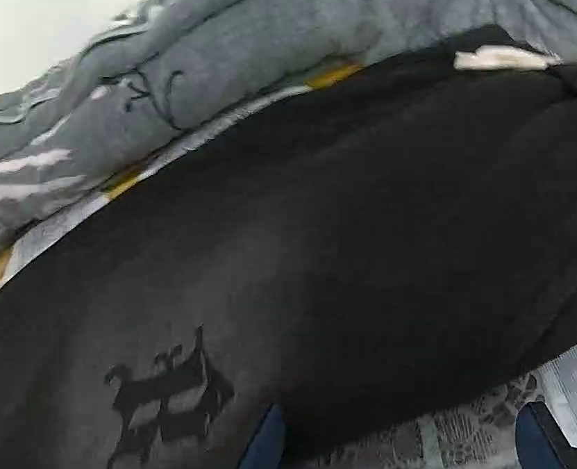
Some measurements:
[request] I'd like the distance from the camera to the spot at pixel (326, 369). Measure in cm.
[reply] 12.8 cm
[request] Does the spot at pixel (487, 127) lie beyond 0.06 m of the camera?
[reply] yes
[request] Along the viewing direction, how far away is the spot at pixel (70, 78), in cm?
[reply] 41.5 cm
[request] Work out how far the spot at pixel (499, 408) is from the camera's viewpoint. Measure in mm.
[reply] 107 mm
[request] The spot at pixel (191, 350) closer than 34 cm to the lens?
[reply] yes
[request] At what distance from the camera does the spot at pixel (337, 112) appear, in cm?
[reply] 30.7 cm
